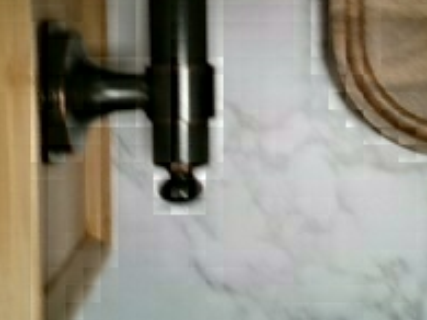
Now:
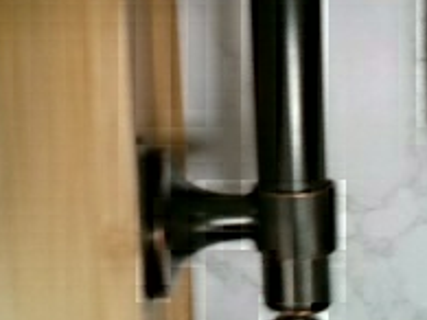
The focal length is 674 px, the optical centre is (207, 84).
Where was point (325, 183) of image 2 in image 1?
[205, 65]
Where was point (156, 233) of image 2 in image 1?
[55, 95]
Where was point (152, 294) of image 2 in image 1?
[56, 151]
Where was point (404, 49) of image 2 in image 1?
out of view
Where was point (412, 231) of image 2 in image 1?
[304, 149]
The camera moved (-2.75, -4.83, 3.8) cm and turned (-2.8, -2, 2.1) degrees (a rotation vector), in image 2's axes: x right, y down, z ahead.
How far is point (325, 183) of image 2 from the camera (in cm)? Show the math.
Same point in image 1: (205, 65)
Lens distortion: small
With the camera's turn undone = (205, 65) rotated by (2.8, 2, -2.1) degrees = (227, 32)
Parallax in y = 32 − 183 = -151 px
Pixels from centre = 32 − 84 = -52 px
Depth = (focal length × move down − pixels from centre × move ahead) ÷ parallax = (674 × (-4.83) − (-52) × 3.8) ÷ (-151) = (-3255.42 − (-197.6)) ÷ (-151) = -3057.82 ÷ (-151) = 20.3 cm
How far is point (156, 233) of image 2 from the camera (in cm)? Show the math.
Same point in image 1: (55, 95)
Lens distortion: small
With the camera's turn undone = (55, 95) rotated by (2.8, 2, -2.1) degrees = (79, 67)
Parallax in y = 67 − 233 = -166 px
Pixels from centre = 67 − 84 = -17 px
Depth = (focal length × move down − pixels from centre × move ahead) ÷ parallax = (674 × (-4.83) − (-17) × 3.8) ÷ (-166) = (-3255.42 − (-64.6)) ÷ (-166) = -3190.82 ÷ (-166) = 19.2 cm
